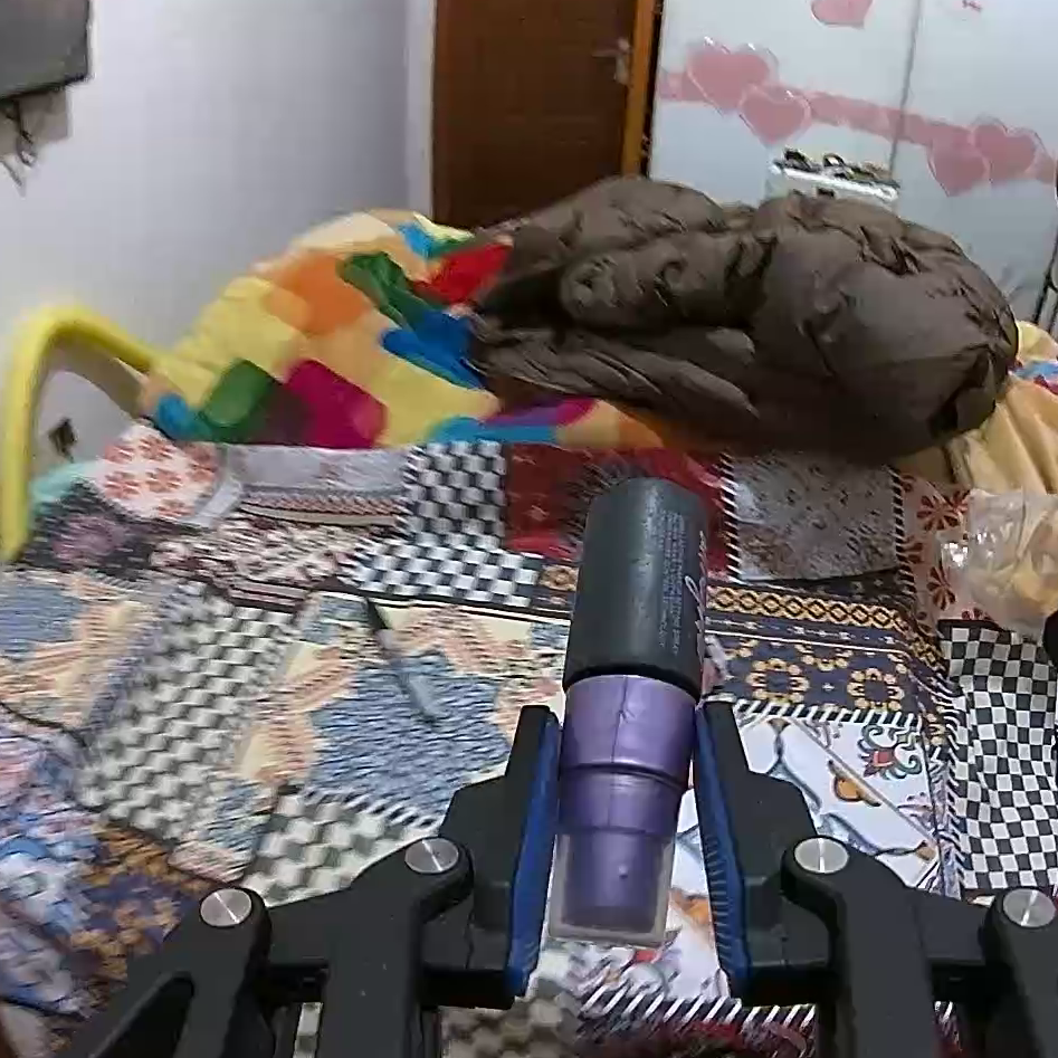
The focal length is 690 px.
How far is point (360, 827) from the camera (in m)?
0.349
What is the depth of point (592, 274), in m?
0.656
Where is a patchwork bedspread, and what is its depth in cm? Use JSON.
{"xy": [171, 708], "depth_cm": 39.5}
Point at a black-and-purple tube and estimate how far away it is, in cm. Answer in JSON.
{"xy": [637, 617], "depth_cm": 11.8}
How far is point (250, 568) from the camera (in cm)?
51.5
